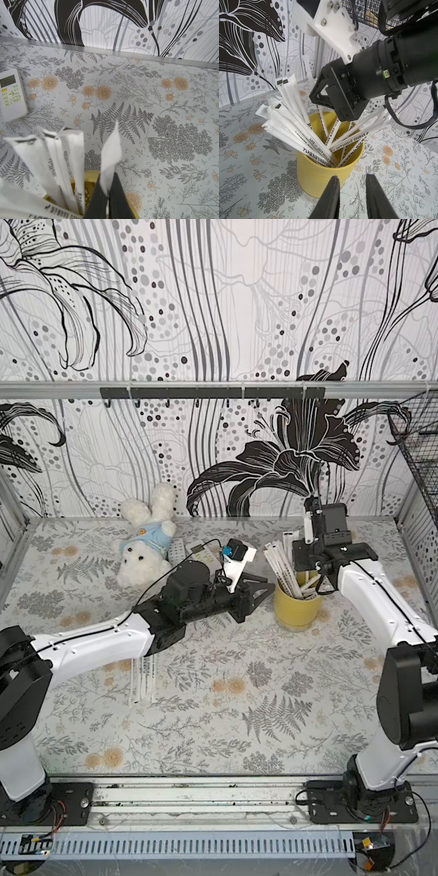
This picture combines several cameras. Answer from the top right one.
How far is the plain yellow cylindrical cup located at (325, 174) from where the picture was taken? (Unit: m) The depth is 0.183 m.
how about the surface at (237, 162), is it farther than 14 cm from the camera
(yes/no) yes
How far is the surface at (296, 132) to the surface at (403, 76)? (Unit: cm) Roughly 13.9 cm.
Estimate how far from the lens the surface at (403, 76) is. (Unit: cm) Roughly 11.0 cm from the viewpoint.
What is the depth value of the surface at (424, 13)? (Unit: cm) Depth: 9.1 cm.
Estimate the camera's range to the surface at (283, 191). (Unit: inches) Estimated at 11.2 in.
